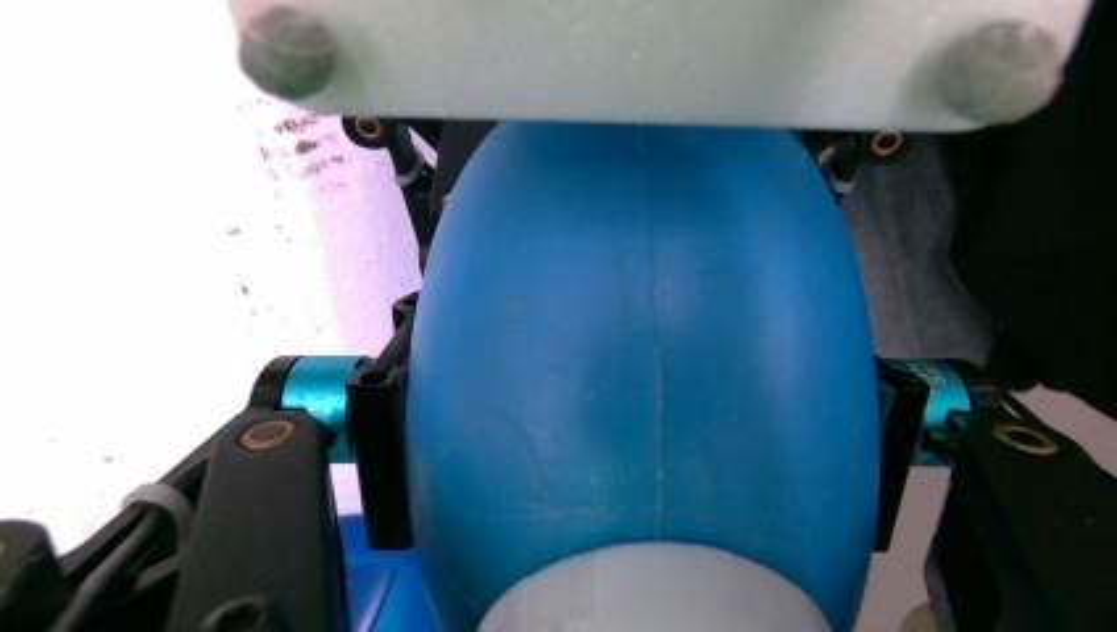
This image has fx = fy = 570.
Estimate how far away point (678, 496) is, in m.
0.063
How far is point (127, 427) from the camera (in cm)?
33.4
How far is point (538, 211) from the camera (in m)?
0.070
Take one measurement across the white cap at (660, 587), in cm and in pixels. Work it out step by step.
True span ≈ 3.0 cm
Endpoints: (515, 587), (796, 587)
Apparent span = 796 - 515 = 281 px
